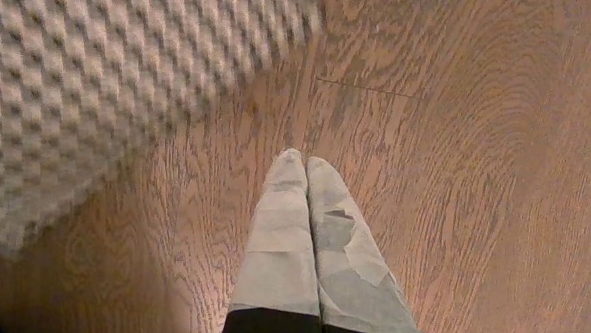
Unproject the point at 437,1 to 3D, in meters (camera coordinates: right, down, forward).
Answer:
(0.155, -0.182, 0.494)

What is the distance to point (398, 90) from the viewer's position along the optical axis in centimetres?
51.0

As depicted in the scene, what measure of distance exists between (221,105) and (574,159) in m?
0.44

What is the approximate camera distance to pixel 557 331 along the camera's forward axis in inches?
23.83

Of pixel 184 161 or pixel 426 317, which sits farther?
pixel 426 317

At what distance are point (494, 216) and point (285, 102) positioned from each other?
305 millimetres

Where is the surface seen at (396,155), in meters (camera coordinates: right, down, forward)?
(0.121, -0.012, 0.528)

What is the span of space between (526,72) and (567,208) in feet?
0.61

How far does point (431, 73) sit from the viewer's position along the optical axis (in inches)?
20.09

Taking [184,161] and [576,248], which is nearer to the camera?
[184,161]

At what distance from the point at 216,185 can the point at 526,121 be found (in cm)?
38.2

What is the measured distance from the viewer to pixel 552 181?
1.826 ft

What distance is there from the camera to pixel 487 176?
546 mm

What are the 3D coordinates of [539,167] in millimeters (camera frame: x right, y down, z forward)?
(301, 2, 551)

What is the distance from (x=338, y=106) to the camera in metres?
0.51

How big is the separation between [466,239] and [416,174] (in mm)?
115

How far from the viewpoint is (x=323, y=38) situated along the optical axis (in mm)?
491

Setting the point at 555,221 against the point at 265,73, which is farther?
the point at 555,221

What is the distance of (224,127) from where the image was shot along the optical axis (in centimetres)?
50.1

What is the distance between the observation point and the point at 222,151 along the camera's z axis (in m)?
0.51

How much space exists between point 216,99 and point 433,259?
0.34 metres
